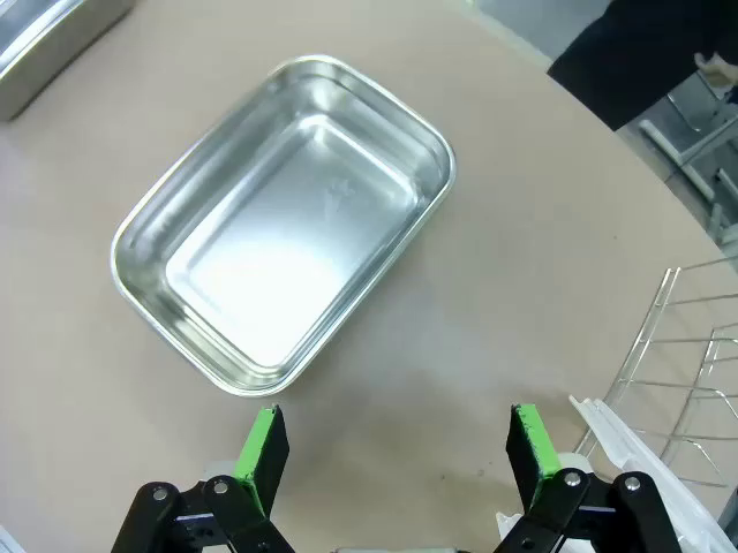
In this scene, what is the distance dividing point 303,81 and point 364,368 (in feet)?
0.63

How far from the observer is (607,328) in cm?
25.2

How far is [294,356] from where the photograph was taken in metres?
0.25

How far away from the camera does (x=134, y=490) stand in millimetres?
240

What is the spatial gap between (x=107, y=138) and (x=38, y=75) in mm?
121

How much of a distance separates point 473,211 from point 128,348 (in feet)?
0.82

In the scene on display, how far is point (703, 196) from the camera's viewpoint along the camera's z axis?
1.24 meters

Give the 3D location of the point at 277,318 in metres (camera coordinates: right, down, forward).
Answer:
(-0.053, 0.018, 0.257)

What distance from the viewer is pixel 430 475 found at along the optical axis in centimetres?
24.0

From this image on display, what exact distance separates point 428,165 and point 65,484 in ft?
1.17

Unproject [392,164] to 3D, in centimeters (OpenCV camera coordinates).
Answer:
(2.1, -8.4, 27.3)

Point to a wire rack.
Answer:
(682, 358)

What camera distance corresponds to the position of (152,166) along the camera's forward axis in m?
0.28

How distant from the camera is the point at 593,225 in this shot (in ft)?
0.87

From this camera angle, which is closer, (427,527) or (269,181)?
(427,527)

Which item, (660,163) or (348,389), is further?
(660,163)

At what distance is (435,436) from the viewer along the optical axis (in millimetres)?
244

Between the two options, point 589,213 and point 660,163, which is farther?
point 660,163
